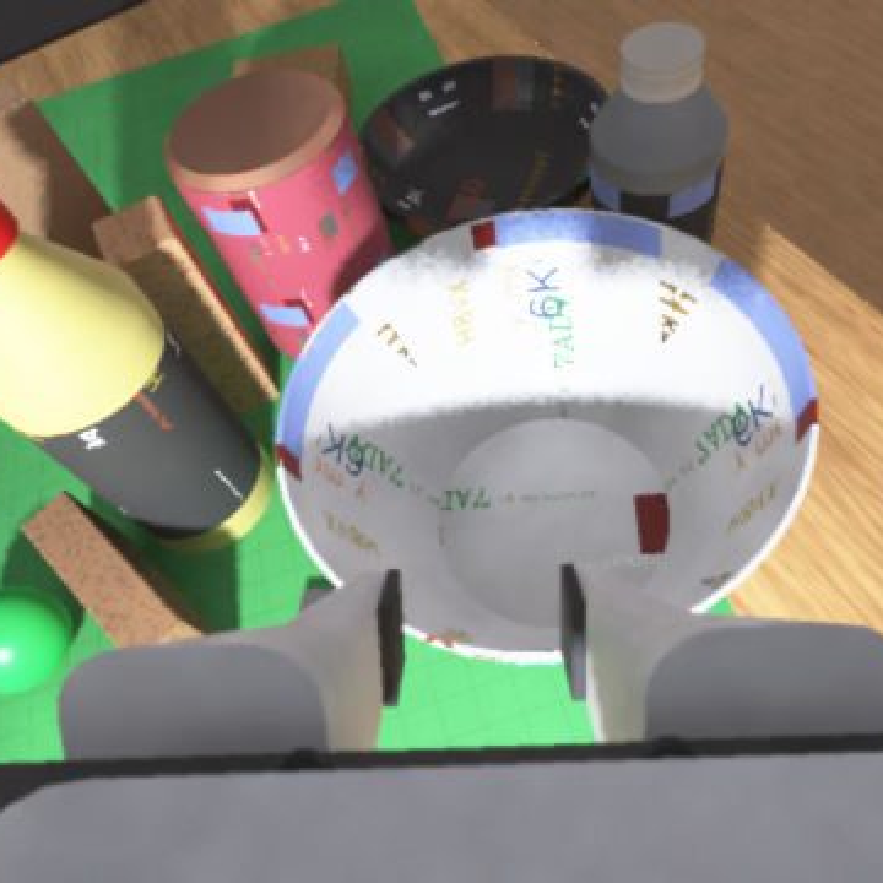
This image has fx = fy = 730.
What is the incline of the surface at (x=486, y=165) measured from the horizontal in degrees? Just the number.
0

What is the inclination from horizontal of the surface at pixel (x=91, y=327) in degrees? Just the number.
62

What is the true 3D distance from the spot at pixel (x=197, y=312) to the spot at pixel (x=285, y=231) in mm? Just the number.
49

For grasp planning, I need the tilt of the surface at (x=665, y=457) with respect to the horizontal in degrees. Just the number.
62

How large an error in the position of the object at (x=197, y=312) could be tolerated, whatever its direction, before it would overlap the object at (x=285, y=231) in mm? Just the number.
8

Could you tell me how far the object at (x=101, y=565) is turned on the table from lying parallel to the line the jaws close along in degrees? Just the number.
44

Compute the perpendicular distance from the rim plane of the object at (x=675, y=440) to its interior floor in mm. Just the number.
84

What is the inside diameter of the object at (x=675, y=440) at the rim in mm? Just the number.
158

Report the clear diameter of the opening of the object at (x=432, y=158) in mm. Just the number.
126

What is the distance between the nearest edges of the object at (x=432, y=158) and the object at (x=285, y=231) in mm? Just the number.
5

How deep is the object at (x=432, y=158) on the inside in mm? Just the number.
32

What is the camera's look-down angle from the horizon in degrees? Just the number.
56

